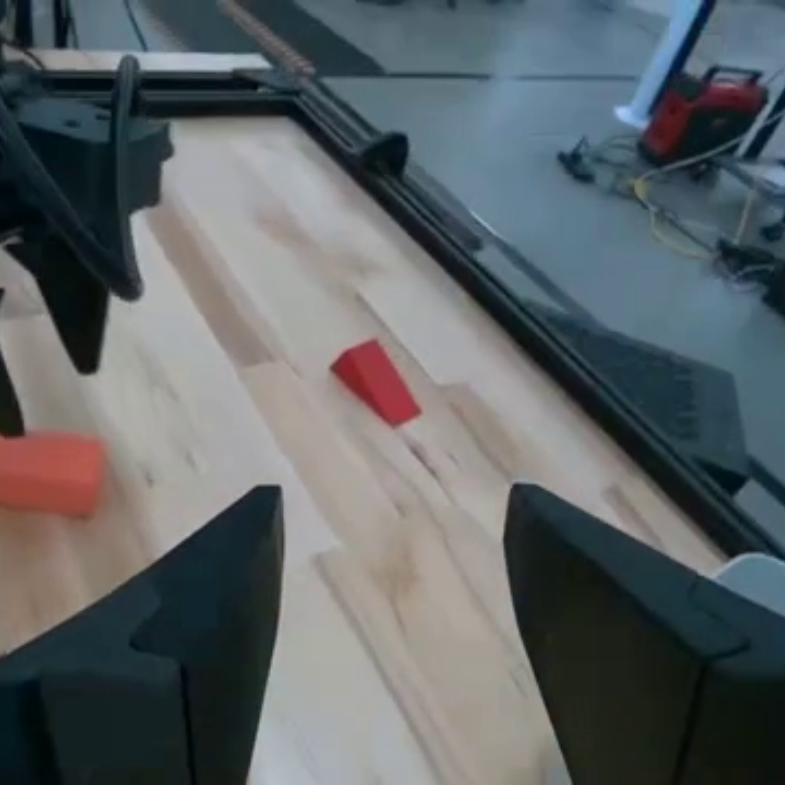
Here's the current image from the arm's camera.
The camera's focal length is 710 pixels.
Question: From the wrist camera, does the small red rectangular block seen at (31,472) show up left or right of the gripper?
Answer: To reach the small red rectangular block seen at (31,472), the hand has to go left.

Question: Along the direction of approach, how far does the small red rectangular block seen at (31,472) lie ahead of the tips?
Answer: The approach depth from the fingertips to the small red rectangular block seen at (31,472) is about 21.3 cm.

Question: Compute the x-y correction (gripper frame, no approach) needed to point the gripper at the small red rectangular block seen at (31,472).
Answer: The sideways and vertical offset from the gripper's axis to the small red rectangular block seen at (31,472) is 15.6 cm left and 9.9 cm down.

